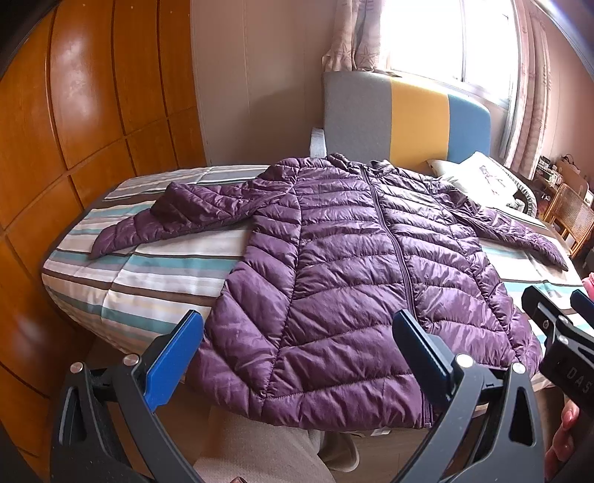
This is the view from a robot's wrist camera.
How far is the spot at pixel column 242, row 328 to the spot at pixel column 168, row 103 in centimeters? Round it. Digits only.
150
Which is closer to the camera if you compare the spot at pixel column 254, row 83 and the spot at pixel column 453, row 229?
spot at pixel column 453, row 229
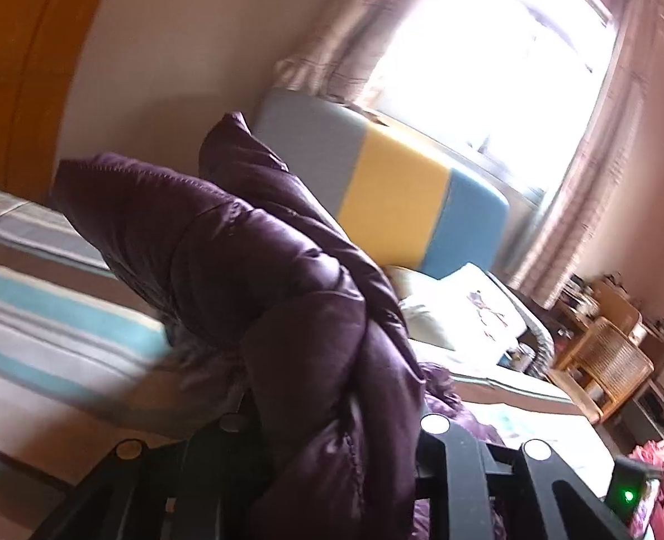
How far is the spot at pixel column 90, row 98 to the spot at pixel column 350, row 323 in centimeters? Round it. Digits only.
166
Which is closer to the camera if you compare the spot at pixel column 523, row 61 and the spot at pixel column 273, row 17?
spot at pixel column 273, row 17
